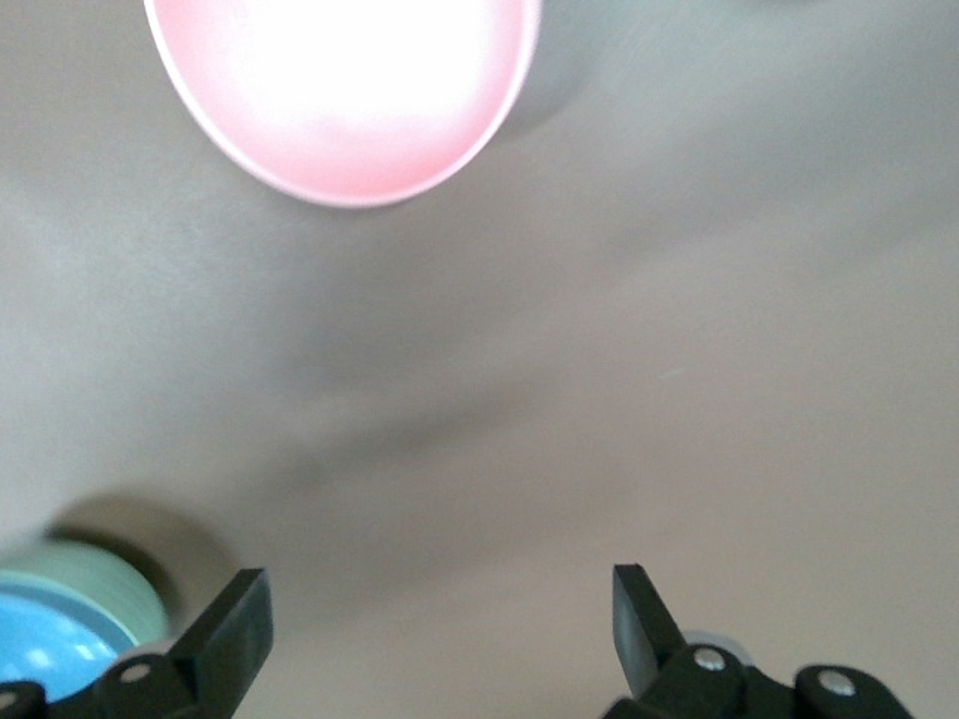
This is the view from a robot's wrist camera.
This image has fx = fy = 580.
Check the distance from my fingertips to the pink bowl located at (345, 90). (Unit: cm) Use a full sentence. The pink bowl located at (345, 90) is located 21.0 cm from the end effector's fingertips.
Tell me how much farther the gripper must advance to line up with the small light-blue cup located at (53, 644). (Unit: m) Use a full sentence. To be level with the small light-blue cup located at (53, 644), the gripper must still advance 0.140 m.
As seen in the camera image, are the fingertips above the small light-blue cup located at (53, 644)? Yes.
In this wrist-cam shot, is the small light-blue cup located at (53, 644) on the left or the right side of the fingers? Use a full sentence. To reach the small light-blue cup located at (53, 644), the hand has to go left.
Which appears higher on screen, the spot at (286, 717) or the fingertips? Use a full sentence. In the photo, the fingertips appear higher than the spot at (286, 717).
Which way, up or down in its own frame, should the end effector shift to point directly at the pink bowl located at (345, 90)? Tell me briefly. Shift up.
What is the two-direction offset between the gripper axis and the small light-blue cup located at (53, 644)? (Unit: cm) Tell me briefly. Go 22.3 cm to the left and 11.1 cm down.
